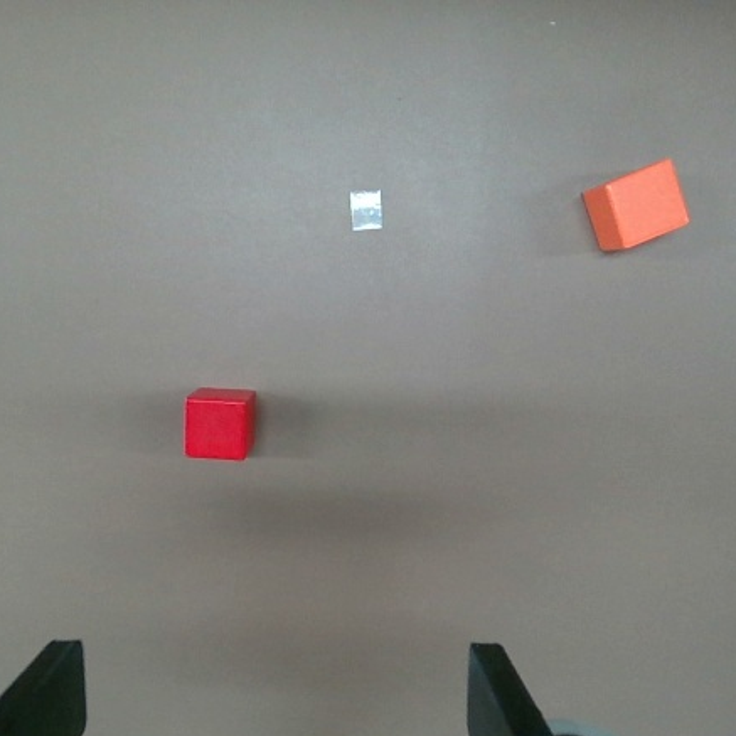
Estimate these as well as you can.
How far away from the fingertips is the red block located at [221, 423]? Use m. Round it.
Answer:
0.36 m
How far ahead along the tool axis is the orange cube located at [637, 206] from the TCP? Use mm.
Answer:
323 mm
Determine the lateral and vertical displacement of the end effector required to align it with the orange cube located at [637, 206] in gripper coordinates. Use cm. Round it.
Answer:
right by 24 cm, then up by 18 cm
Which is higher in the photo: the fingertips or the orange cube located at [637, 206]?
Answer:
the orange cube located at [637, 206]
